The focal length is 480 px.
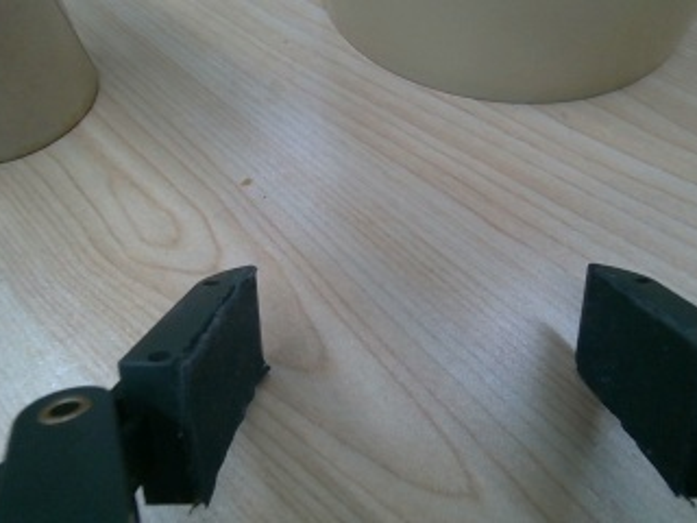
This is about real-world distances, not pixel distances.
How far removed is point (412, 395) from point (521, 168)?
71 mm

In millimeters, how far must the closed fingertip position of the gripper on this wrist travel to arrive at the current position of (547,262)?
34

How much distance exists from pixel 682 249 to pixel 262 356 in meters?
0.107

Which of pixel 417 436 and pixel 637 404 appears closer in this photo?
pixel 637 404

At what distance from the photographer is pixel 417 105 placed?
0.144 meters

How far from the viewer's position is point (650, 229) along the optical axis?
11.8 centimetres

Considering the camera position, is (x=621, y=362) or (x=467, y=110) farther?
(x=467, y=110)

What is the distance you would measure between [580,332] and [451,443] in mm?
34

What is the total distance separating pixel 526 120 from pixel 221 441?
4.74 inches

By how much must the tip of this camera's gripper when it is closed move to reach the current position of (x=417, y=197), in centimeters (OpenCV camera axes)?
(0.2, -2.4, 1.5)

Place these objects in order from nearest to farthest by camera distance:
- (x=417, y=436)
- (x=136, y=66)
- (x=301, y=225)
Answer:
1. (x=417, y=436)
2. (x=301, y=225)
3. (x=136, y=66)

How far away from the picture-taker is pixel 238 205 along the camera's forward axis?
0.421ft

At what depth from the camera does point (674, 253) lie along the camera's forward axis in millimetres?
114

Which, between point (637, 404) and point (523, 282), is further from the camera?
point (523, 282)

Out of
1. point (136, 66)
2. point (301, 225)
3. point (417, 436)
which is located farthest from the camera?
point (136, 66)

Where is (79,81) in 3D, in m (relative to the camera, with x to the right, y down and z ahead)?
(-0.078, -0.053, 0.143)

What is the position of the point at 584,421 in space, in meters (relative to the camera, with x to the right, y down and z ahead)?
(0.050, 0.034, 0.096)

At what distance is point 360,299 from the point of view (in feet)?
0.369

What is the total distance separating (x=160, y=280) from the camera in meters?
0.118

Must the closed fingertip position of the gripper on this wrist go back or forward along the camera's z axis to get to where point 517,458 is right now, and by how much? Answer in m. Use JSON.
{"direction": "back", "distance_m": 0.018}

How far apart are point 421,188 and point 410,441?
0.214 ft

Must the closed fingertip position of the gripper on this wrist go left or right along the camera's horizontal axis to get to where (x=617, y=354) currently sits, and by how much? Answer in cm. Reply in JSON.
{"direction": "right", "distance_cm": 2.8}

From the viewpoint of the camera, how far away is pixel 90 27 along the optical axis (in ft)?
0.559

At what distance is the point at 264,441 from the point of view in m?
0.098

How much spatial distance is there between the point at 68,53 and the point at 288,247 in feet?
0.281

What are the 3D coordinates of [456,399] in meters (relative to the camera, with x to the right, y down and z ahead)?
(0.023, 0.029, 0.100)

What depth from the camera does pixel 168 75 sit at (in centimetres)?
15.6
